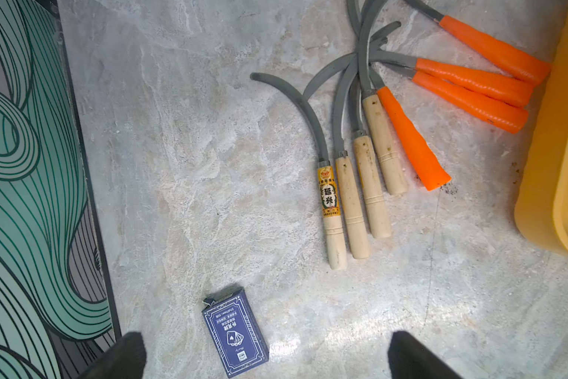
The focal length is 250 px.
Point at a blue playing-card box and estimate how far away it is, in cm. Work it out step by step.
Pixel: (241, 346)
Endpoints: (214, 342), (257, 324)
Apparent size = √((257 - 214)² + (342 - 324)²) = 47 px
Real size ≈ 6.2 cm
Depth = focal length × real size / apparent size = 250 × 6.2 / 47 = 33.0 cm
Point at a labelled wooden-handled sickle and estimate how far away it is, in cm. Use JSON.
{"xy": [325, 174], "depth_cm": 33.4}
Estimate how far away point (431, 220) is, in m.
0.339
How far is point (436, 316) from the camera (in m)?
0.333
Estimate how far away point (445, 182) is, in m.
0.320
